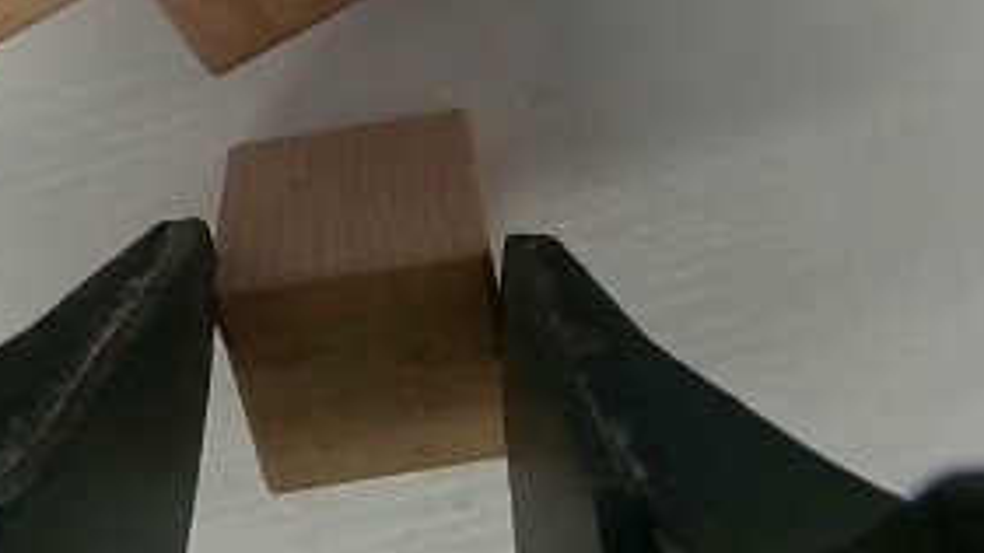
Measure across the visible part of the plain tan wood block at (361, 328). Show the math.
Physical size: about 4.0 cm
Opposite edges: (330, 132), (385, 474)
Size in pixels = sqrt((385 - 330)^2 + (474 - 132)^2) = 346 px
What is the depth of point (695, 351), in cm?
18.6
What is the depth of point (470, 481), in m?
0.20
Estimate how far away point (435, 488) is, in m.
0.20
